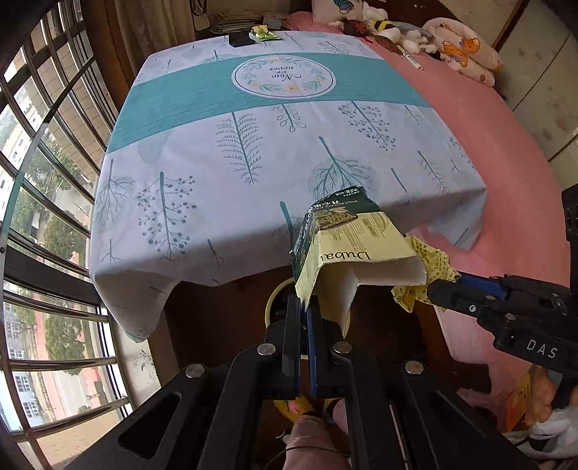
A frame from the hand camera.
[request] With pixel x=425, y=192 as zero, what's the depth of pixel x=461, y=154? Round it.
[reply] 6 centimetres
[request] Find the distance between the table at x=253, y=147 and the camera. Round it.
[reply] 30 centimetres
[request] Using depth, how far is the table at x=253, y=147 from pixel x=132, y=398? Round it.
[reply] 68 centimetres
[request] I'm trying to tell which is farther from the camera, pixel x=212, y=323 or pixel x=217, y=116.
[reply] pixel x=212, y=323
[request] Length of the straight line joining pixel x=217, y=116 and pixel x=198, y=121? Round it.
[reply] 3 centimetres
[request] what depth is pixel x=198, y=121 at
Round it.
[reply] 32 centimetres
